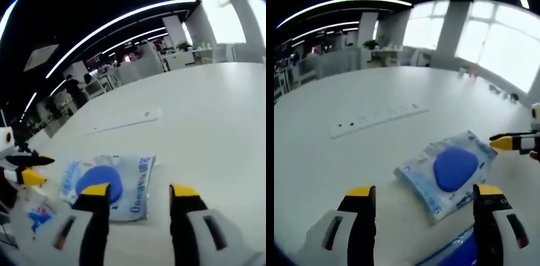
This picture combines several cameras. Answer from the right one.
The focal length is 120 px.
depth of the pale blue plastic packet near 445,171
(Unit: millimetres) Roughly is fine.
=> 192 mm.
If you stretched a string from point 337,162 straight to the pale blue plastic packet near 445,171, how long would it be (millimetres)? Roughly is fine.
=> 206 mm.
So how far away from us is the long white power strip near 378,118 in this picture (millimetres)? Roughly is fine.
=> 302 mm.
Nearer to camera: point 429,63, or point 369,147?
=> Point 369,147.
